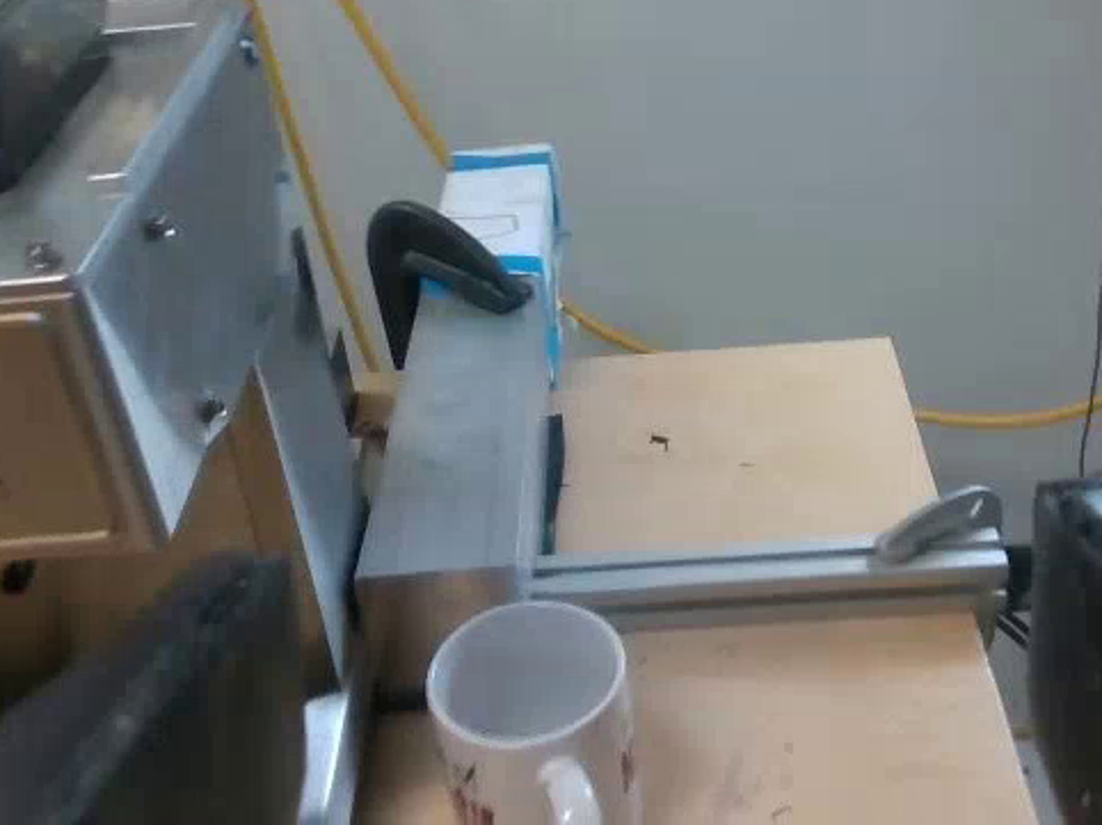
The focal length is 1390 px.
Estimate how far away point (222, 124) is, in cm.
53.8
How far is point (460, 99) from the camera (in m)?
1.244
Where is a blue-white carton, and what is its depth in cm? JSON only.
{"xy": [499, 220], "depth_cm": 92.3}
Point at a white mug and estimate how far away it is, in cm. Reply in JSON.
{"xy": [538, 698], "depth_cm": 60.8}
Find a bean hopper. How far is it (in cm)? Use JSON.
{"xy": [5, 3], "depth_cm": 44.1}
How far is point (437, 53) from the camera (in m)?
1.221
